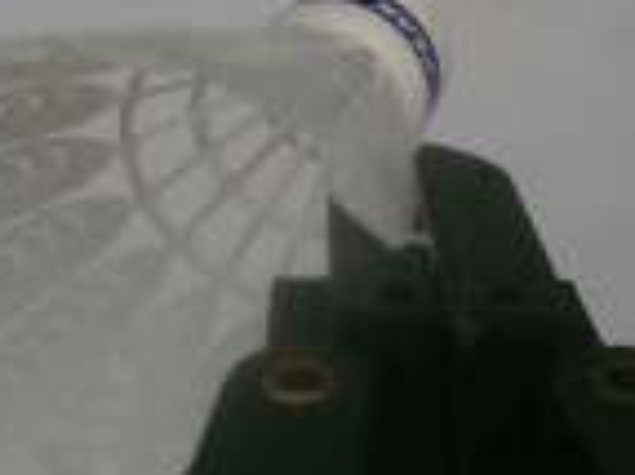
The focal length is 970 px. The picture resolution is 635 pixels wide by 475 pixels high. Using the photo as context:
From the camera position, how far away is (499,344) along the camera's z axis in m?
0.08

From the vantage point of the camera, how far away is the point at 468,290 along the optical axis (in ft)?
0.27

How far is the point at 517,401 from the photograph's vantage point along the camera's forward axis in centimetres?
7.9

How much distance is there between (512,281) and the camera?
85 mm

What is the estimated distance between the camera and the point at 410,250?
0.10 m

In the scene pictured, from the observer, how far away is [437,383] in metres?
0.08

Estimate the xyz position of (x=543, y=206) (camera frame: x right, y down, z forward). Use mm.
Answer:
(98, -14, 417)

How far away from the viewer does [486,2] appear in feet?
1.43

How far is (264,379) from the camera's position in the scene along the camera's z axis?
0.07m

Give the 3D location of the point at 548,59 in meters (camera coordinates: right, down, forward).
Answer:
(0.106, -0.082, 0.436)

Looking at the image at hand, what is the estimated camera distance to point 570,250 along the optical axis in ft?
1.36

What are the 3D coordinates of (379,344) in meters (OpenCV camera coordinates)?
(0.005, 0.009, 0.084)
